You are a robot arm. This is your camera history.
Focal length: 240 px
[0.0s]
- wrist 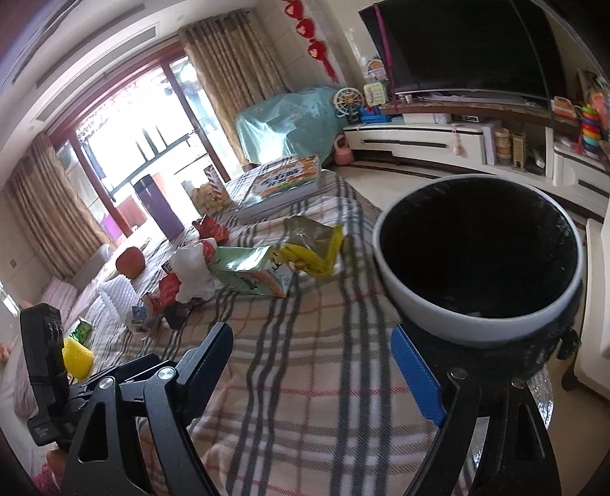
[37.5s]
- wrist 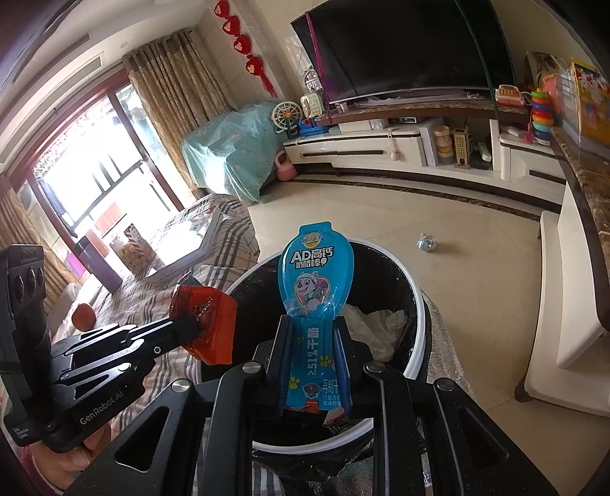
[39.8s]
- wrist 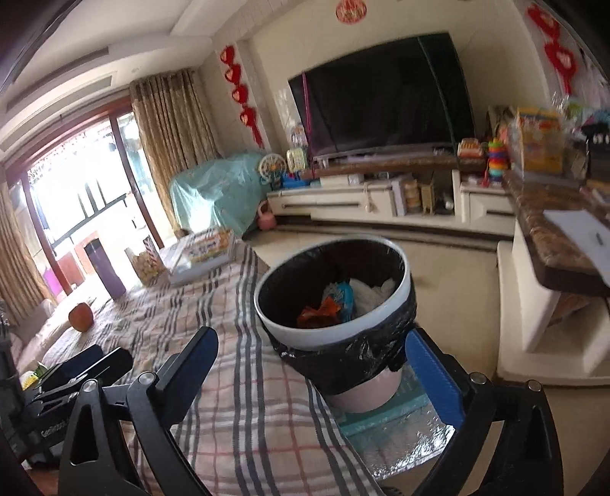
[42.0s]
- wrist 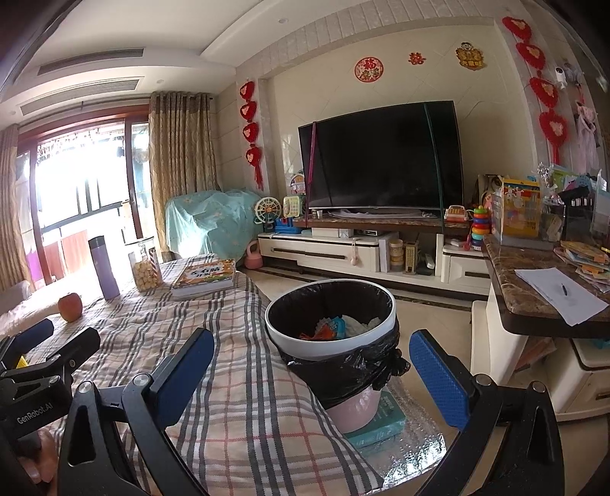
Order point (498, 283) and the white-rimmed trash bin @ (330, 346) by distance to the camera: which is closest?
white-rimmed trash bin @ (330, 346)
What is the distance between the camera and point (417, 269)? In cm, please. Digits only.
140.6
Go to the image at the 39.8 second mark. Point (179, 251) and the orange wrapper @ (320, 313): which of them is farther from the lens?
point (179, 251)
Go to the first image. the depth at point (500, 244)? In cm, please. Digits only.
21.8
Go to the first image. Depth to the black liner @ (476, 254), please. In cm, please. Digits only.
25.1
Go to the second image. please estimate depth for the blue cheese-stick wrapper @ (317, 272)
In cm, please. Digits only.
12.4
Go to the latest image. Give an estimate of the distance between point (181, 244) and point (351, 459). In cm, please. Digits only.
242.8
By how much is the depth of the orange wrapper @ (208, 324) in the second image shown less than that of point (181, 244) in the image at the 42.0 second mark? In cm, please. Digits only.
199.5
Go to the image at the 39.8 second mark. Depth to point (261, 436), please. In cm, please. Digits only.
15.6
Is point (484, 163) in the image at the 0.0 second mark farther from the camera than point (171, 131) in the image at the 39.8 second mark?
nope
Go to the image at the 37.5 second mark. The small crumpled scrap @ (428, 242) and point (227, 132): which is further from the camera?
point (227, 132)
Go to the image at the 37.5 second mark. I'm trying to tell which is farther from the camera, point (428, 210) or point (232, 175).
point (232, 175)
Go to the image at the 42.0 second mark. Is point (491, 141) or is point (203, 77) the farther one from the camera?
point (203, 77)
